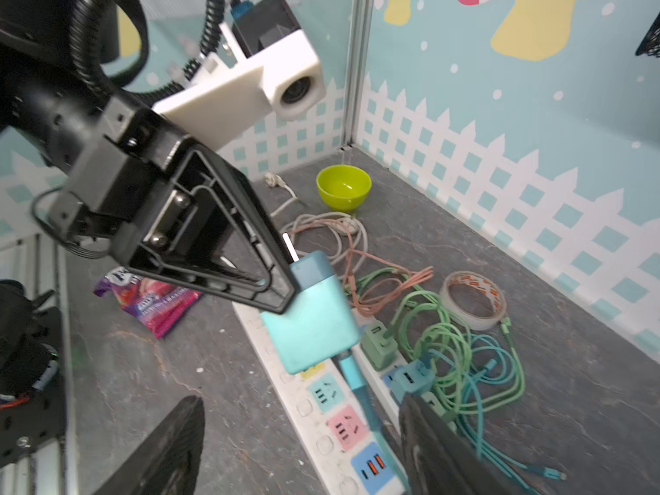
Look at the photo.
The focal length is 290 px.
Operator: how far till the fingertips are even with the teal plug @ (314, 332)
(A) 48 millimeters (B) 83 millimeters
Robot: (A) 48 millimeters
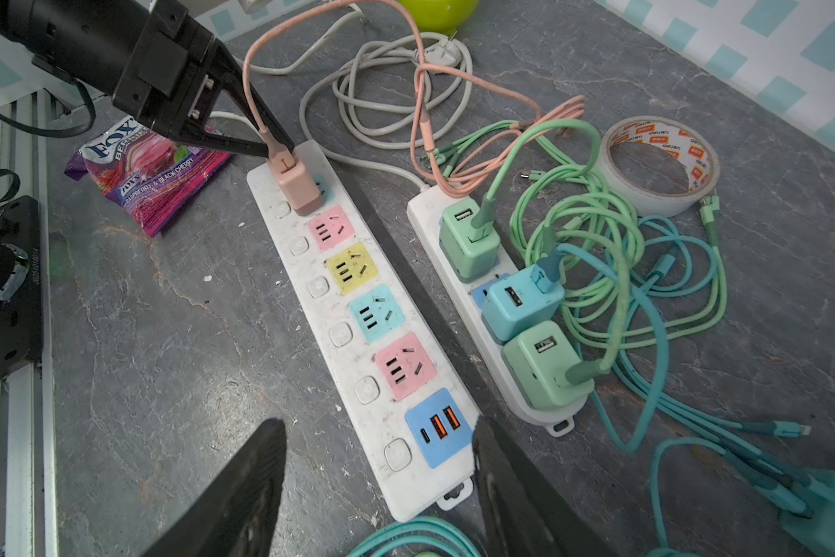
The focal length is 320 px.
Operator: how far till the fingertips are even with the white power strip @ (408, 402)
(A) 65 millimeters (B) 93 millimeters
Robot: (B) 93 millimeters
